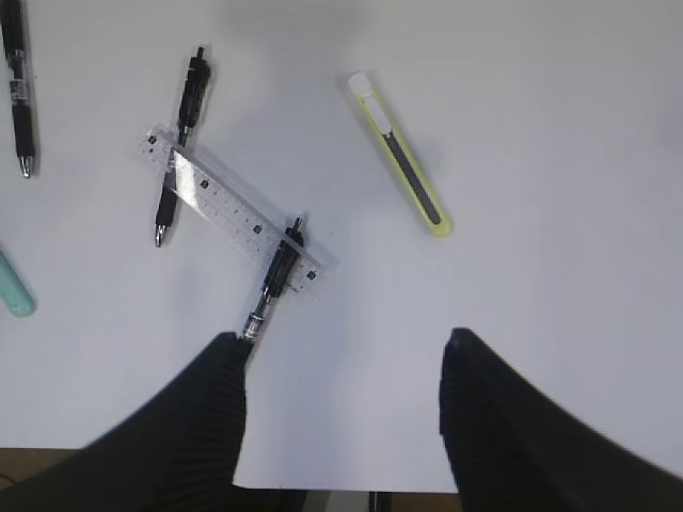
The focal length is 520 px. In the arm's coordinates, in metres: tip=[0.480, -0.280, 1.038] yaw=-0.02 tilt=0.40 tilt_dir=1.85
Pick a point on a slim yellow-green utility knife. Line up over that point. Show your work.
Slim yellow-green utility knife: pixel (409, 171)
Spot straight below the gripper: (375, 255)
Gap right in the picture ≈ 0.024 m
Gap up in the picture ≈ 0.058 m
Picture right, in the arm's axes = (cos(yaw), sin(yaw)) = (cos(-0.02), sin(-0.02)) = (1.000, -0.020)
Picture up, in the arm's axes = (-sin(yaw), cos(yaw)) = (0.020, 1.000)
Move = gap right × picture right + gap up × picture up = 0.024 × (1.000, -0.020) + 0.058 × (0.020, 1.000) = (0.025, 0.058) m
New position = tip + move = (0.480, -0.280) + (0.025, 0.058) = (0.505, -0.222) m
Length of the move = √(0.025² + 0.058²) = 0.063 m
Already lined up (within 0.02 m)? 0.063 ≥ 0.02, so no
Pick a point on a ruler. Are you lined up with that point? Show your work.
Ruler: pixel (207, 194)
Spot straight below the gripper: (375, 255)
Gap right in the picture ≈ -0.118 m
Gap up in the picture ≈ 0.044 m
Picture right, in the arm's axes = (cos(yaw), sin(yaw)) = (cos(-0.02), sin(-0.02)) = (1.000, -0.020)
Picture up, in the arm's axes = (-sin(yaw), cos(yaw)) = (0.020, 1.000)
Move = gap right × picture right + gap up × picture up = -0.118 × (1.000, -0.020) + 0.044 × (0.020, 1.000) = (-0.117, 0.046) m
New position = tip + move = (0.480, -0.280) + (-0.117, 0.046) = (0.363, -0.234) m
Length of the move = √((-0.117)² + 0.046²) = 0.126 m
Lined up (within 0.02 m)? 0.126 ≥ 0.02, so no
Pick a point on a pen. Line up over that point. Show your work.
Pen: pixel (22, 133)
Spot straight below the gripper: (375, 255)
Gap right in the picture ≈ -0.258 m
Gap up in the picture ≈ 0.089 m
Picture right, in the arm's axes = (cos(yaw), sin(yaw)) = (cos(-0.02), sin(-0.02)) = (1.000, -0.020)
Picture up, in the arm's axes = (-sin(yaw), cos(yaw)) = (0.020, 1.000)
Move = gap right × picture right + gap up × picture up = -0.258 × (1.000, -0.020) + 0.089 × (0.020, 1.000) = (-0.256, 0.094) m
New position = tip + move = (0.480, -0.280) + (-0.256, 0.094) = (0.224, -0.186) m
Length of the move = √((-0.256)² + 0.094²) = 0.273 m
Already lined up (within 0.02 m)? 0.273 ≥ 0.02, so no
